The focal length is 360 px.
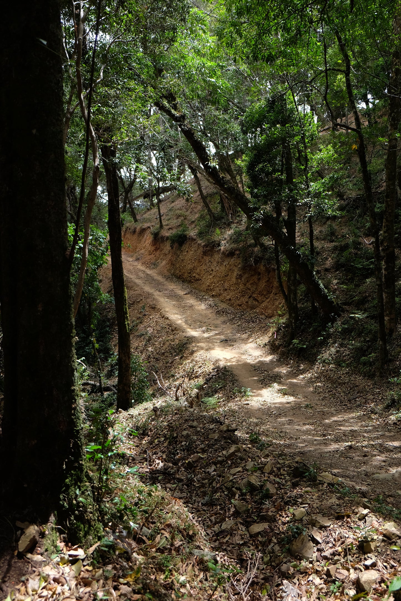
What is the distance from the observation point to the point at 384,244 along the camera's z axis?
9.91 metres

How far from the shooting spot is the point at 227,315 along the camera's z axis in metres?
17.8

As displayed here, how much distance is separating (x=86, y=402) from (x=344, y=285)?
952cm

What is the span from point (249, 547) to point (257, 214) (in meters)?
10.1

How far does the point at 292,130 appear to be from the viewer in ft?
38.0

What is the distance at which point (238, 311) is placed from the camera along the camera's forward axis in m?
17.8

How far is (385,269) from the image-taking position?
32.4 feet

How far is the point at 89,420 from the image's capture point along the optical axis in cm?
634

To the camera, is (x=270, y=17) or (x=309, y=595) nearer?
(x=309, y=595)

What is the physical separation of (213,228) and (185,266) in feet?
10.4

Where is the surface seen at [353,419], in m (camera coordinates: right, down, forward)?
(3.42, 2.65, 7.91)

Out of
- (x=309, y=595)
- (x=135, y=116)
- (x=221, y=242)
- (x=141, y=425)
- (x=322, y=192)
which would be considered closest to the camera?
(x=309, y=595)

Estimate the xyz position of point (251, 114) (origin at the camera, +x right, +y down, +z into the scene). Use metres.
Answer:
(1.67, -6.15, 11.74)

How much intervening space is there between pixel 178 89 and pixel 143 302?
13.5m

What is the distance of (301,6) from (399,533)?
8.77 metres

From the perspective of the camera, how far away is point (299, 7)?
7.18m

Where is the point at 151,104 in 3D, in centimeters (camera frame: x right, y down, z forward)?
(-142, -566, 1025)

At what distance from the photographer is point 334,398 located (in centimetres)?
934

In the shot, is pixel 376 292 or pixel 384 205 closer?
pixel 376 292

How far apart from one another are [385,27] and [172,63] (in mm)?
5410

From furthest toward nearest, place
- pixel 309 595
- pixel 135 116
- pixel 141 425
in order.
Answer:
pixel 135 116
pixel 141 425
pixel 309 595

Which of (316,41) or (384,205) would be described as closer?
(316,41)

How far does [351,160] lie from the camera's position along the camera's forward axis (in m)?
19.3
